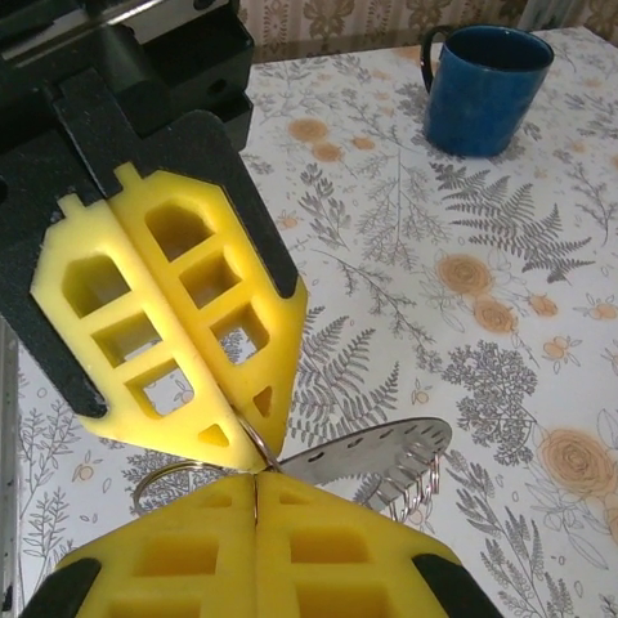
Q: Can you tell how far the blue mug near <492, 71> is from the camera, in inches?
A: 15.6 in
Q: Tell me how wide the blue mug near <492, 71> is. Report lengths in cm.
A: 8.8 cm
